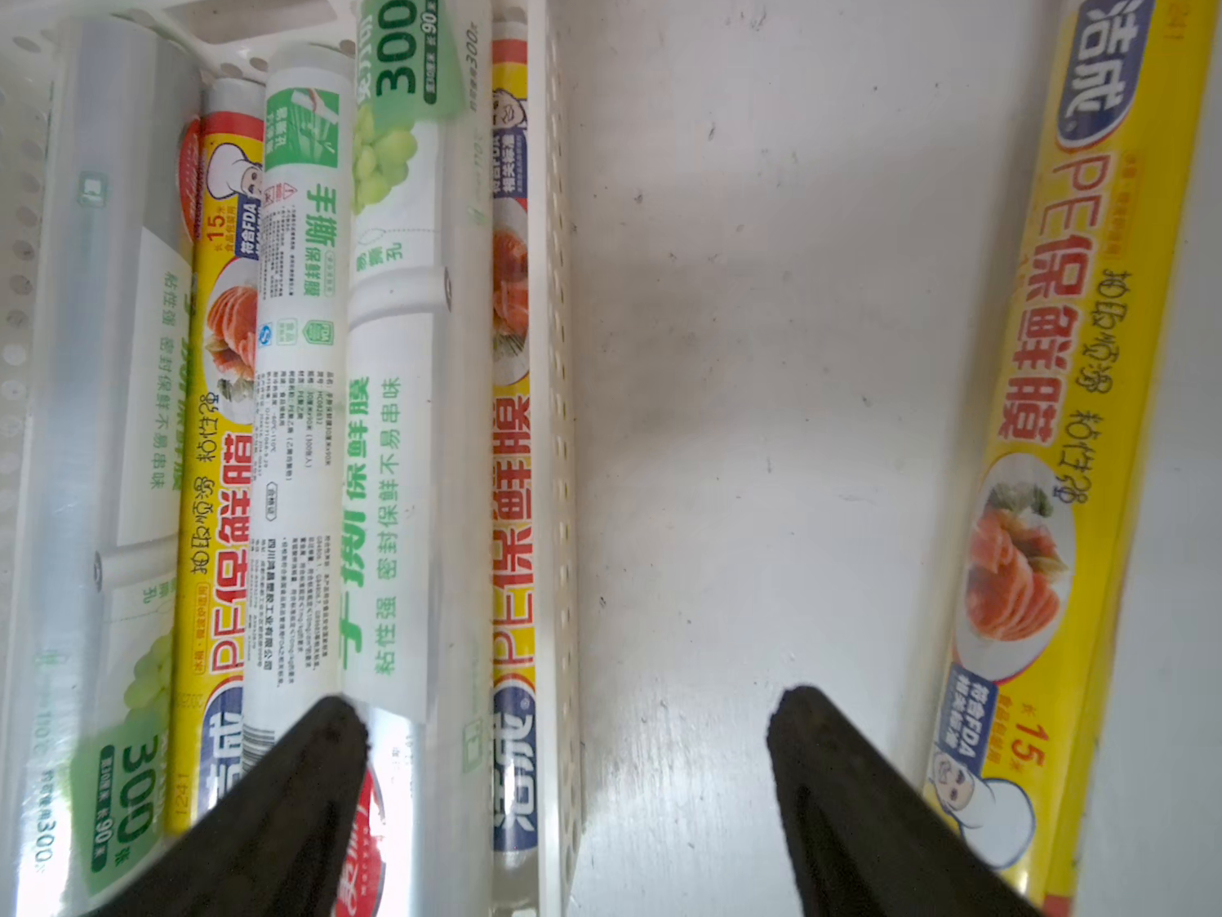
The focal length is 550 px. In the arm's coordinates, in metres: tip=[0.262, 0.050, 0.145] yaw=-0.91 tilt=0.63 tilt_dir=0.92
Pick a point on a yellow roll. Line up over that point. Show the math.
Yellow roll: at (1084, 411)
Going straight down, the gripper lands at: (614, 600)
Error right in the image ≈ 0.150 m
Error up in the image ≈ 0.064 m
Image right, in the arm's axes = (cos(yaw), sin(yaw)) = (cos(-0.91), sin(-0.91)) = (0.614, -0.790)
Image up, in the arm's axes = (-sin(yaw), cos(yaw)) = (0.790, 0.614)
Move = error right × image right + error up × image up = 0.150 × (0.614, -0.790) + 0.064 × (0.790, 0.614) = (0.143, -0.079) m
New position = tip + move = (0.262, 0.050) + (0.143, -0.079) = (0.405, -0.029) m
Distance to move = √(0.143² + (-0.079)²) = 0.163 m
Already lined up (within 0.02 m)? 0.163 ≥ 0.02, so no
